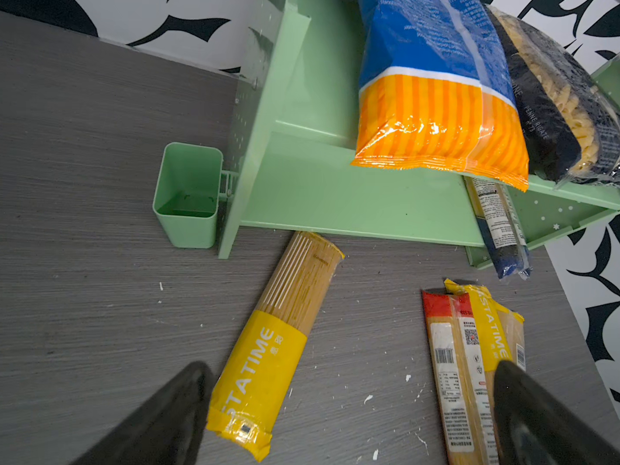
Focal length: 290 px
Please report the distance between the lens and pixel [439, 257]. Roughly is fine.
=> 56cm
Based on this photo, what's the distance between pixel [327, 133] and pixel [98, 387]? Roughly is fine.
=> 34cm
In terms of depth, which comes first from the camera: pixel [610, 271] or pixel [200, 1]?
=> Pixel [200, 1]
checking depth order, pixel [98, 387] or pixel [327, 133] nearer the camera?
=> Pixel [327, 133]
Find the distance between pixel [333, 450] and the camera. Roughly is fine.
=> 39cm
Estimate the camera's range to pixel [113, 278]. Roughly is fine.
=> 39cm
